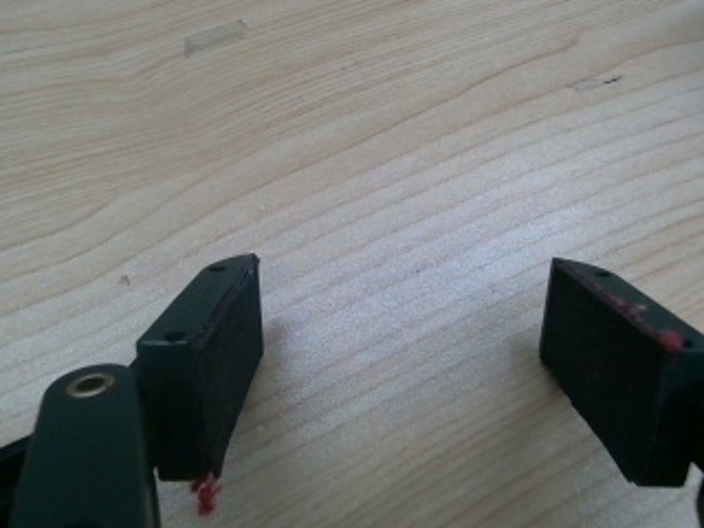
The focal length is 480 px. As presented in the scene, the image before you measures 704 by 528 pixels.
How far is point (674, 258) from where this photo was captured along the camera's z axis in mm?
121

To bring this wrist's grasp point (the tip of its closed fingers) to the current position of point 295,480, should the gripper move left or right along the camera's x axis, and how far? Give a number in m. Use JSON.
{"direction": "left", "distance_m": 0.022}

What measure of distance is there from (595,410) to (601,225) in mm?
65

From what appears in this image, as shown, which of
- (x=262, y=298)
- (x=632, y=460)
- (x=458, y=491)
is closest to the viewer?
(x=632, y=460)

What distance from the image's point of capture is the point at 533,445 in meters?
0.100

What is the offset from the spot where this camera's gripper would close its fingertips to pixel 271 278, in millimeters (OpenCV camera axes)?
(-31, -4, 6)

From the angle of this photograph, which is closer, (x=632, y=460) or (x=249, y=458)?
(x=632, y=460)

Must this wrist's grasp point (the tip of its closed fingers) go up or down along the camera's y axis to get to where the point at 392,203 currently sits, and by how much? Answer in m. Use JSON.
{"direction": "up", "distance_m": 0.024}

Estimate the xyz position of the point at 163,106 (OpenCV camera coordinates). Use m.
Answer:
(-0.058, -0.049, 0.148)

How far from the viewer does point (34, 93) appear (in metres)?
0.151

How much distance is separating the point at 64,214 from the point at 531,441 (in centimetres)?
12.9

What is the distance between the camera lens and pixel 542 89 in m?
0.151

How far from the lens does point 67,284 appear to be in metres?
0.119

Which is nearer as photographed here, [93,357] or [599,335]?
[599,335]

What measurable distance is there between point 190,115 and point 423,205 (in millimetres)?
77

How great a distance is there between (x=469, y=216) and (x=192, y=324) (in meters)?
0.083

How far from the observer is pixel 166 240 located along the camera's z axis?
0.125 meters

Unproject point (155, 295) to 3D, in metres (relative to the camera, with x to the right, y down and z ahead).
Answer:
(-0.048, 0.008, 0.117)

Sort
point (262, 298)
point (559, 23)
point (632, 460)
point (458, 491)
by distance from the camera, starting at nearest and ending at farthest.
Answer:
point (632, 460) < point (458, 491) < point (262, 298) < point (559, 23)

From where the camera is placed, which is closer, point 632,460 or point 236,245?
point 632,460

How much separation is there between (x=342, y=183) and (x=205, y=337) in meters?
0.077

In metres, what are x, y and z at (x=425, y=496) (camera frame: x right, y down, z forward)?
(0.015, 0.047, 0.096)

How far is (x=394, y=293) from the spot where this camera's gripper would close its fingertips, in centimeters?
0.4

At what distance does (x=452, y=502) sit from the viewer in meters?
0.095

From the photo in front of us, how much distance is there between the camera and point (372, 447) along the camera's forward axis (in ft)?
0.329

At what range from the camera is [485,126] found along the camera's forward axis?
0.143 meters

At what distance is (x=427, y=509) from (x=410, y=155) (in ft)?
0.300
